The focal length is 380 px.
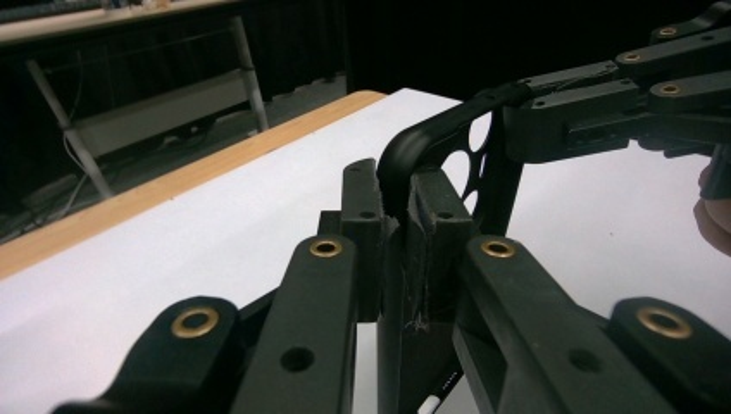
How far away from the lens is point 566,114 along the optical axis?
12.7 cm

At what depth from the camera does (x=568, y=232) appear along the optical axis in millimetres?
322

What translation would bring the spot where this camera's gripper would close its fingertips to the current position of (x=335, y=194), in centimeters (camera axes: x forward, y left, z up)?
(28.1, 4.1, 1.6)

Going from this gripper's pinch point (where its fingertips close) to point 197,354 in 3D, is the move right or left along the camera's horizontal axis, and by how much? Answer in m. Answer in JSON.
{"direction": "left", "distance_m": 0.033}

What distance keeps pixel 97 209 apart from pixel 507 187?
1.502 ft

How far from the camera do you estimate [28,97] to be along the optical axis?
1.560m

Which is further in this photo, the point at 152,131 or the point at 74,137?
the point at 152,131

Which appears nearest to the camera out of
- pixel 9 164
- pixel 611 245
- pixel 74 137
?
pixel 611 245

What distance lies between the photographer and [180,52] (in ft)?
5.880

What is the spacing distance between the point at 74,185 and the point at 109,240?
184.0cm

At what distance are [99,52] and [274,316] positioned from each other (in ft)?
6.379

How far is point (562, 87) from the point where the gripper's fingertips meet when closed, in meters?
0.083

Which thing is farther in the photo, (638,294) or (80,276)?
(80,276)

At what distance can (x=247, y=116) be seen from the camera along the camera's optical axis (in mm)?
2284

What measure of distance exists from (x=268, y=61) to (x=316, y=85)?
0.420m

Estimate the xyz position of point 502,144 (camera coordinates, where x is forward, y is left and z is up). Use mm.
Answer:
(147, -54, 25)

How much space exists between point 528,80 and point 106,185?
67.94 inches

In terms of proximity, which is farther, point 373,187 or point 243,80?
point 243,80

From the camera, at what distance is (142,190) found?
0.452m

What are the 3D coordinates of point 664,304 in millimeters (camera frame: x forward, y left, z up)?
(60, -49, -16)

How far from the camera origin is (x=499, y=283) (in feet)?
0.217

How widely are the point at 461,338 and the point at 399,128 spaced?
446 millimetres

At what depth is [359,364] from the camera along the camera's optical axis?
235 millimetres

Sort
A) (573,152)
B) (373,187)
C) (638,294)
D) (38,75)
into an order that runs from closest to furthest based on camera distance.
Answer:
(373,187), (573,152), (638,294), (38,75)

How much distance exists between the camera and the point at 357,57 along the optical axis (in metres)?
1.436

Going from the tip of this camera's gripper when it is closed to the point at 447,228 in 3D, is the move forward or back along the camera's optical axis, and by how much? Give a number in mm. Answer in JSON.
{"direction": "back", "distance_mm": 30}

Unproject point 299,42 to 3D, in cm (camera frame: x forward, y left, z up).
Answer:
(230.9, 40.9, 102.1)
